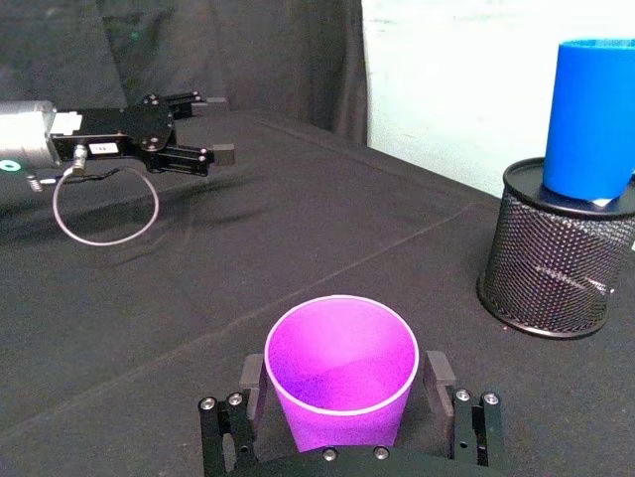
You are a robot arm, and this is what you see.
Range to the spot at (428,302), in m? Round it. Answer in a sentence.
I'd estimate 0.30 m.

Identify whichever of the spot at (559,427) and the spot at (443,233) lies farther from the camera. Answer in a sentence.
The spot at (443,233) is the farther one.

How far does the camera sit from the spot at (514,61), in m? Round it. Answer in a sentence.
I'd estimate 0.63 m.

Which is farther from the spot the photo was taken from, the spot at (347,96) or the spot at (616,441)? Answer in a sentence.
I'd go with the spot at (347,96).

please estimate depth for the spot at (519,224)
Measure in m. Round it. Tell me briefly.
Approximately 0.24 m.

If you stretched a string from the spot at (443,233) straight to the spot at (616,441), how long would it be, in m? Round it. Answer in a sentence.
The distance is about 0.22 m.

